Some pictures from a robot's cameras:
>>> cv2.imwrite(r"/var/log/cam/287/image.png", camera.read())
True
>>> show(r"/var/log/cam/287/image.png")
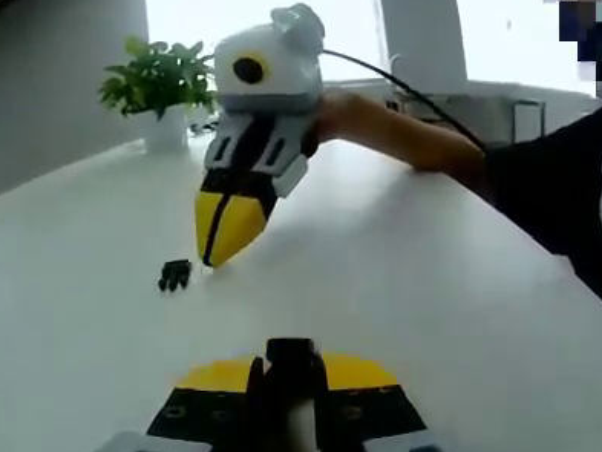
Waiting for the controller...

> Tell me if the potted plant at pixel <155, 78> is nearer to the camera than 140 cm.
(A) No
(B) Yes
(B) Yes
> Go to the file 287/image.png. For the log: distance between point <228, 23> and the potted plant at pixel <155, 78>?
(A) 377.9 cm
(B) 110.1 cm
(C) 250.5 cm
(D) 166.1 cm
(D) 166.1 cm
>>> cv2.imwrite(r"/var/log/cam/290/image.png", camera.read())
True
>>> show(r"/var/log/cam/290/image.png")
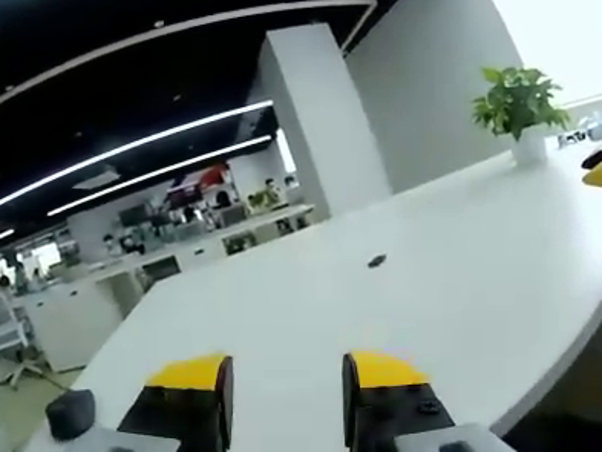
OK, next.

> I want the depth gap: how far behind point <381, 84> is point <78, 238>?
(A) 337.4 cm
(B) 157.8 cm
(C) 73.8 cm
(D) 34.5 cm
(C) 73.8 cm
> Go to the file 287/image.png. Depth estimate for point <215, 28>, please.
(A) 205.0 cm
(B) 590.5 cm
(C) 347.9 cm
(A) 205.0 cm
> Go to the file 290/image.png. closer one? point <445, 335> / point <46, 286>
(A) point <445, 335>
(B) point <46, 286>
(A) point <445, 335>
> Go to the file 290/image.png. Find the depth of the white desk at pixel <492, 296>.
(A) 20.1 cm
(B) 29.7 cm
(B) 29.7 cm
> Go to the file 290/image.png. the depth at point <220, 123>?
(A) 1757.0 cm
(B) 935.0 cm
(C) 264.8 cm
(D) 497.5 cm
(D) 497.5 cm
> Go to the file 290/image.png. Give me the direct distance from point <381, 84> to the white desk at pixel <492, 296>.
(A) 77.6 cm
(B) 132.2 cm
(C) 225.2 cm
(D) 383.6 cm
(D) 383.6 cm
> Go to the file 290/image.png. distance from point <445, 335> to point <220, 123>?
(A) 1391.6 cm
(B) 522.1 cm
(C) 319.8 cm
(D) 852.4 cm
(B) 522.1 cm
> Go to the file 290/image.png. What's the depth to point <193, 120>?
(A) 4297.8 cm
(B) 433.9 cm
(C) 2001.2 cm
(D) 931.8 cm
(B) 433.9 cm
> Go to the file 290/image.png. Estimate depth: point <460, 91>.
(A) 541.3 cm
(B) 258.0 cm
(B) 258.0 cm
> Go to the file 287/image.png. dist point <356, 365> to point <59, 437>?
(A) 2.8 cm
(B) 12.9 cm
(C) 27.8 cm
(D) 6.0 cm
(B) 12.9 cm
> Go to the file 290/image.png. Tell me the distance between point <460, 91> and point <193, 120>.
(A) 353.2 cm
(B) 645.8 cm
(A) 353.2 cm
